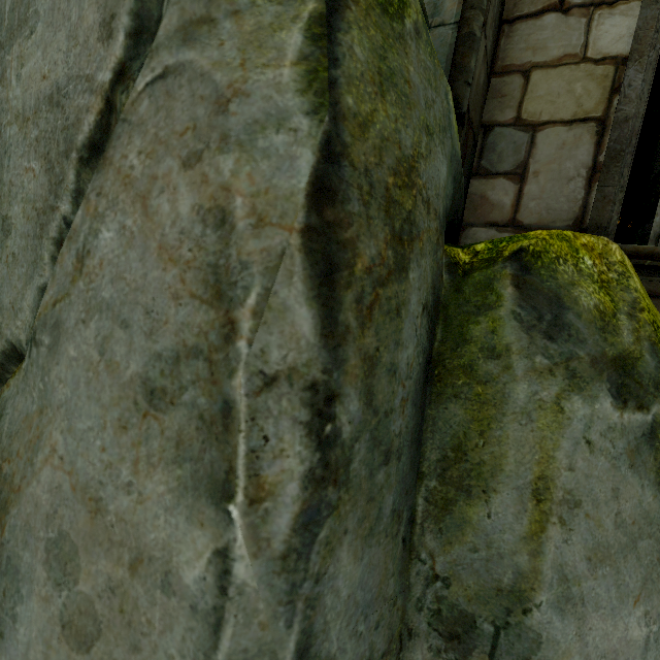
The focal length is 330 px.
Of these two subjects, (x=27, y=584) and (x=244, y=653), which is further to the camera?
(x=27, y=584)

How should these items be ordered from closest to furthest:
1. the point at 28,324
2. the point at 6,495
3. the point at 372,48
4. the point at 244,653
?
the point at 244,653, the point at 372,48, the point at 6,495, the point at 28,324

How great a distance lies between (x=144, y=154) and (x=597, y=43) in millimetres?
2345

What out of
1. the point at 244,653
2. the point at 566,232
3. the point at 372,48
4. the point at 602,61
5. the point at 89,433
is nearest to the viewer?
the point at 244,653

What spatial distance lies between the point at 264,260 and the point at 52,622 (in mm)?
830

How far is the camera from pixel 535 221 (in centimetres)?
183

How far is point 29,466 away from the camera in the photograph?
2.43ft

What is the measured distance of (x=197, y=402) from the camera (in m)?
0.58

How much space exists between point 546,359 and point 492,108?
173cm

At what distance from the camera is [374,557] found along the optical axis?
0.76m

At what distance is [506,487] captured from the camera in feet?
2.96

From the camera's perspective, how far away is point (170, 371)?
1.99 ft

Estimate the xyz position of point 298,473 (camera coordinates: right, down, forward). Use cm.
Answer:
(-5, 25, 56)

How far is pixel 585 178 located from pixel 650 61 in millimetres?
591

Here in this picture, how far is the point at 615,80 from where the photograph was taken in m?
1.69

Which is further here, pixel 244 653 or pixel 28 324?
pixel 28 324

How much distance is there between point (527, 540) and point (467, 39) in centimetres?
204

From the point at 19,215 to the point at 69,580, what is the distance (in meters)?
1.01

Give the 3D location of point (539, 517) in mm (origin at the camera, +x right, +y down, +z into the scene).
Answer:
(558, 497, 877)

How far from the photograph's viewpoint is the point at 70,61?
887 millimetres

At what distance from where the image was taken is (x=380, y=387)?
703 mm

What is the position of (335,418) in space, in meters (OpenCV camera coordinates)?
(0.01, 0.16, 0.60)
